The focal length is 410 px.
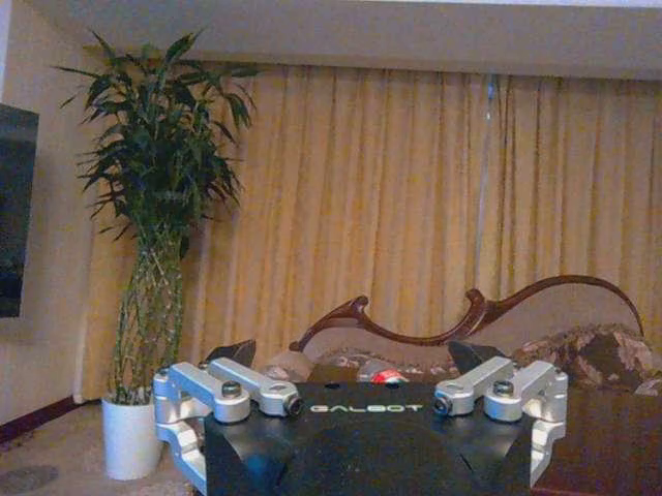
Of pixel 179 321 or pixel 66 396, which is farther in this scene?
pixel 66 396

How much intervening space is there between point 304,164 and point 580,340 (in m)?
1.798

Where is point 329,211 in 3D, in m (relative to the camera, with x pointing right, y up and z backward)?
(-0.019, 0.268, -2.595)

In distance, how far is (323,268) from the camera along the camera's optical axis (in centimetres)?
258.4

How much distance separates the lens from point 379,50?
7.577 feet

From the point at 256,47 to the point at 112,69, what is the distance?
94.5 cm

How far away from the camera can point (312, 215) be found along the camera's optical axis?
260.1cm

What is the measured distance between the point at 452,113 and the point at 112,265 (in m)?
2.400

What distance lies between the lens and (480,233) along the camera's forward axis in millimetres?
2518

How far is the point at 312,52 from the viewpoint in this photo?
238.4 centimetres

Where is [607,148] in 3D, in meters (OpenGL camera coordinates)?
(1.728, 0.661, -2.529)

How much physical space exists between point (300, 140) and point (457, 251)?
1.224 m

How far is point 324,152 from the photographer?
8.585ft

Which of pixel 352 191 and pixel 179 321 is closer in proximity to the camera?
pixel 179 321

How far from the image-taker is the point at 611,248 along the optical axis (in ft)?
8.177

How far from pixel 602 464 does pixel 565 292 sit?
5.493 feet

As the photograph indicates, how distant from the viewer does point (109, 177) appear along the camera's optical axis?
6.293ft

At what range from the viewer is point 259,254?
261.4cm

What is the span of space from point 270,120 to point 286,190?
0.479 metres

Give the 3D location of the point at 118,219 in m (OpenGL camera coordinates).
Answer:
(-1.371, 0.217, -2.592)

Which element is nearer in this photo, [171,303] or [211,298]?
[171,303]
